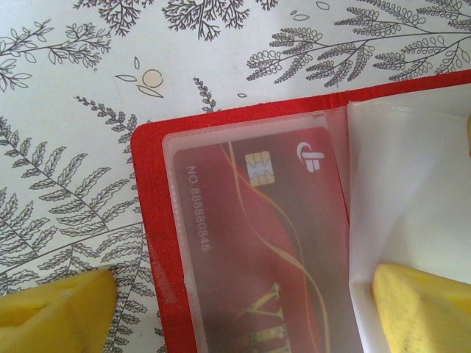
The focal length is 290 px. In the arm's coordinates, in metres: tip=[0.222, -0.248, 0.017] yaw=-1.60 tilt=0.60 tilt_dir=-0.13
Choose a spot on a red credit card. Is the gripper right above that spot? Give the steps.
Red credit card: pixel (257, 243)
Going straight down, the gripper lands at: (242, 279)
Offset right in the image ≈ 0.006 m
Offset up in the image ≈ 0.011 m
Image right, in the arm's axes = (cos(yaw), sin(yaw)) = (cos(-1.60), sin(-1.60)) = (-0.029, -1.000)
Image up, in the arm's axes = (-sin(yaw), cos(yaw)) = (1.000, -0.029)
Move = offset right × image right + offset up × image up = 0.006 × (-0.029, -1.000) + 0.011 × (1.000, -0.029) = (0.011, -0.006) m
Target = tip + move = (0.222, -0.248) + (0.011, -0.006) = (0.233, -0.254) m
Distance to move = √(0.011² + (-0.006)²) = 0.013 m
Lined up (within 0.02 m)? 0.013 < 0.02, so yes
